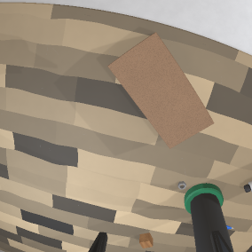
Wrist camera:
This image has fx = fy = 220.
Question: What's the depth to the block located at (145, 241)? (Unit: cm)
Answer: About 50.9cm

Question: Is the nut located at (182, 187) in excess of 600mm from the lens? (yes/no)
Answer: No

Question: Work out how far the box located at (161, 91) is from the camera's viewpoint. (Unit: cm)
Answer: About 33.5cm

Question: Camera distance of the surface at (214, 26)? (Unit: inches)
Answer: About 33.1in

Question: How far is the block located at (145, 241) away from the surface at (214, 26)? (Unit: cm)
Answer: About 86.2cm

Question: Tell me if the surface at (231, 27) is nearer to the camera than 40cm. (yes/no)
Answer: No

